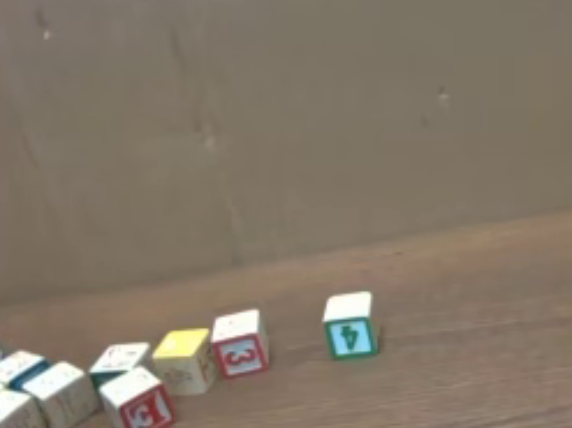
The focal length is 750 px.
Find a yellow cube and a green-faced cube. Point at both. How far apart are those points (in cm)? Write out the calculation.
Yellow cube: pixel (181, 357), depth ≈ 47.0 cm
Green-faced cube: pixel (350, 334), depth ≈ 47.8 cm
Offset in the image plane ≈ 10.6 cm
Depth offset = 47.8 - 47.0 = 0.8 cm
Total distance = √(offset in the image plane² + depth offset²) = √(10.6² + 0.8²) = 10.6 cm
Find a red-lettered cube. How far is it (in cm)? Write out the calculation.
Pixel: (237, 334)
Opposite edges: (234, 316), (246, 372)
Size in pixels = √((246 - 234)² + (372 - 316)²) = 57 px
True size ≈ 3.7 cm
Depth = focal length × true size / size in pixels = 750 × 3.7 / 57 = 48.7 cm
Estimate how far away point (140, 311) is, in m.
0.610
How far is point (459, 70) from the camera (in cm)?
57.8
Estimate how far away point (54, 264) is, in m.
0.663
